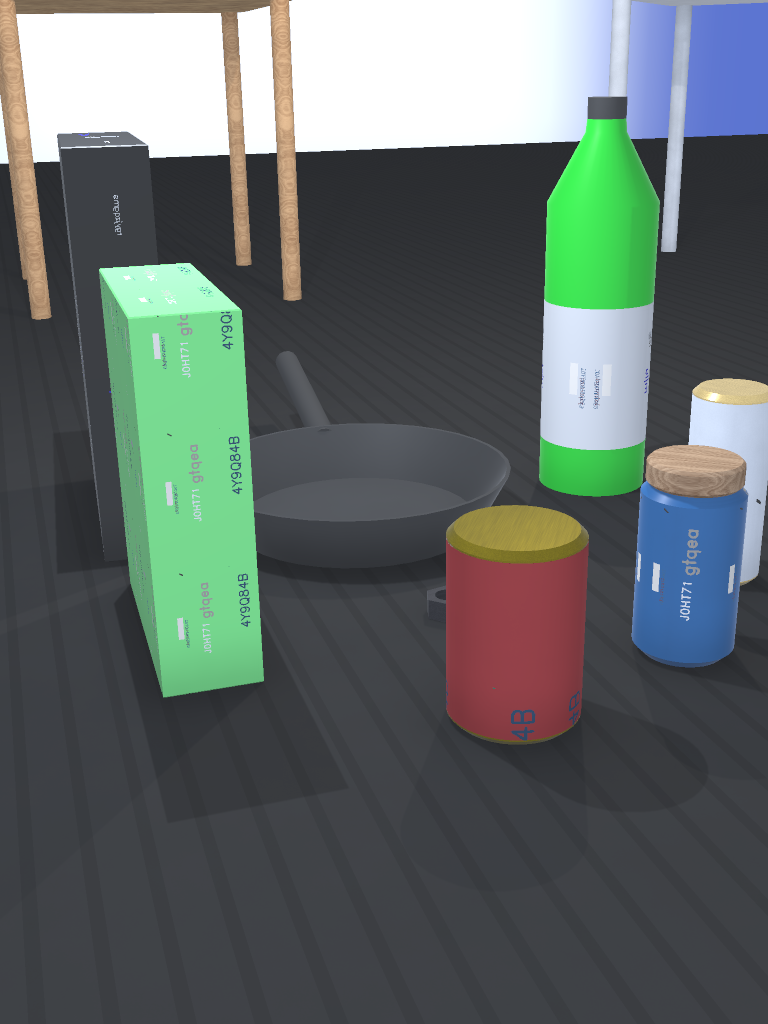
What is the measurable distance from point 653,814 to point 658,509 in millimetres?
183

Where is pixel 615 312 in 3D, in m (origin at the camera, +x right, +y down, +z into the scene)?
(0.181, -0.156, 0.930)

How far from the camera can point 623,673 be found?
697mm

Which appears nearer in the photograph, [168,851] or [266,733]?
[168,851]

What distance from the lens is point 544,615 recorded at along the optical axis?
597 millimetres

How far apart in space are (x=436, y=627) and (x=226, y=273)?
4.816 ft

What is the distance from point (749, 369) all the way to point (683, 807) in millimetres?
910

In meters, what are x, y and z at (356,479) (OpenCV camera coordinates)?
(-0.024, -0.028, 1.022)

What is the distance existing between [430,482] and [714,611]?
1.194 feet

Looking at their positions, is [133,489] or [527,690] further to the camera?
[133,489]

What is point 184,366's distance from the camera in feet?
2.031

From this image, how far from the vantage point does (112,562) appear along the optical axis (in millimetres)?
869

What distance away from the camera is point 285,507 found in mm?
960

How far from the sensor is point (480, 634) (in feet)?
1.987

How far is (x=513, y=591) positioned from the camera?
0.591m

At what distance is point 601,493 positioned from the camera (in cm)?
98.2

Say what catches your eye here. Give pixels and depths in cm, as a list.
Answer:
- can (515, 622): 59.6 cm
- bottle (598, 312): 93.0 cm

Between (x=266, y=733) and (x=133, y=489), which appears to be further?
(x=133, y=489)
